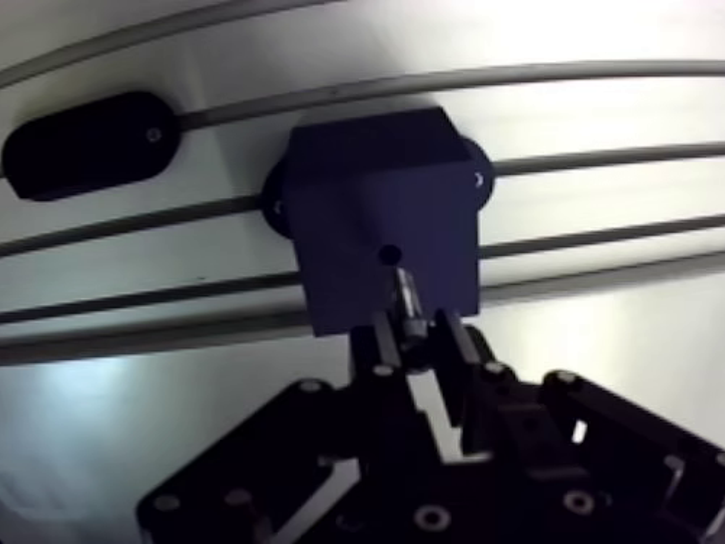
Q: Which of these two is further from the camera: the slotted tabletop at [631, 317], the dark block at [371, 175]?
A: the slotted tabletop
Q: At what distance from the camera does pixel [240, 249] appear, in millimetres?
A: 299 millimetres
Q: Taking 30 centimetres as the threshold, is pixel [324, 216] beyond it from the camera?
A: no
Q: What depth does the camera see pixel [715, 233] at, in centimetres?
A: 30.9 centimetres
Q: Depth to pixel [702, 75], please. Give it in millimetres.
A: 253 millimetres
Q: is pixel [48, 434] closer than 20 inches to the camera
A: yes
